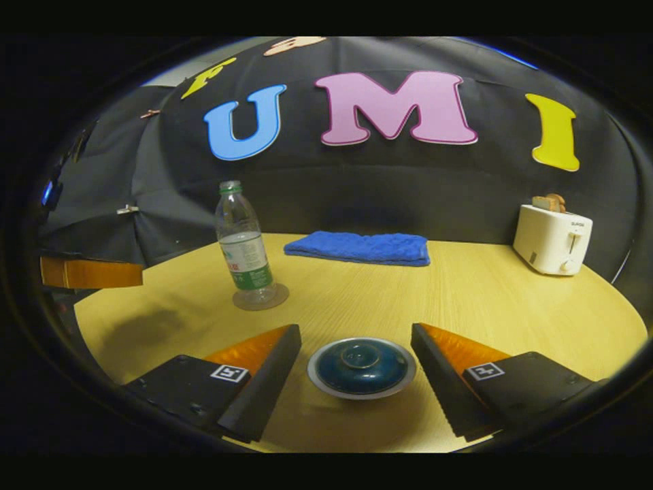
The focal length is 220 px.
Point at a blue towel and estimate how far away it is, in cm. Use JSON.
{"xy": [359, 247], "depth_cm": 52.7}
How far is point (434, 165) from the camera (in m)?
0.47
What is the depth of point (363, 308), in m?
0.30
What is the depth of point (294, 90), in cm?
43.5
